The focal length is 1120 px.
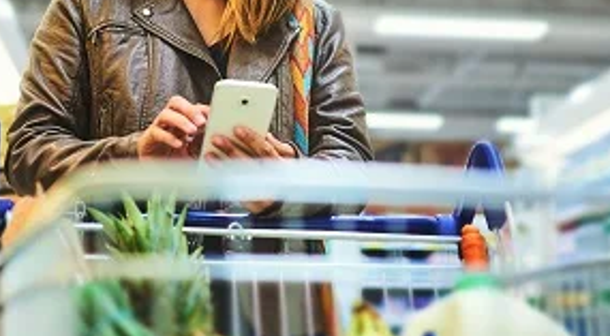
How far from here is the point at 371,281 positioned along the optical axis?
4.17 feet

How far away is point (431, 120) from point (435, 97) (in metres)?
0.48

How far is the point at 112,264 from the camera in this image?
111cm

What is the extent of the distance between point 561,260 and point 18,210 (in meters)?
0.69

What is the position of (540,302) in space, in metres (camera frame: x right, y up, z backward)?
(0.20, -0.12, -1.01)

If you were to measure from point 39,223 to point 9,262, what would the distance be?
0.42 ft

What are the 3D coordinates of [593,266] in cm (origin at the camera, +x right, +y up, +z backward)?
(25, -9, -102)

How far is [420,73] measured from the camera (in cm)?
1310

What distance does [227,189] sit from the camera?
38.5 inches

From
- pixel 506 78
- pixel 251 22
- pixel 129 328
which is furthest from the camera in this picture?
pixel 506 78

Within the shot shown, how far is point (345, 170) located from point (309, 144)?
0.83 metres

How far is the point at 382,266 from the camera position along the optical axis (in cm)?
117

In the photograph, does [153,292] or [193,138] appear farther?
[193,138]

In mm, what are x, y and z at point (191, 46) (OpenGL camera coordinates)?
(-178, 192, -1738)

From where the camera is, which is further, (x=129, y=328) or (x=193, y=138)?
(x=193, y=138)

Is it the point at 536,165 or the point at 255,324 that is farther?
the point at 536,165

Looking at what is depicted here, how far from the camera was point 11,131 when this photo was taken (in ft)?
5.41

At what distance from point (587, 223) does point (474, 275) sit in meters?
7.16

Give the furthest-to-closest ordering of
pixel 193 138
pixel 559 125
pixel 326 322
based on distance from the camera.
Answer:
1. pixel 559 125
2. pixel 193 138
3. pixel 326 322

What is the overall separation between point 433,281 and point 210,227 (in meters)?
0.30

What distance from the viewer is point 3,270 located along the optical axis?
107cm

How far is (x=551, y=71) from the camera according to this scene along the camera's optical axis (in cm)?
1343

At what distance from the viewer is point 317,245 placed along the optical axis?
64.6 inches
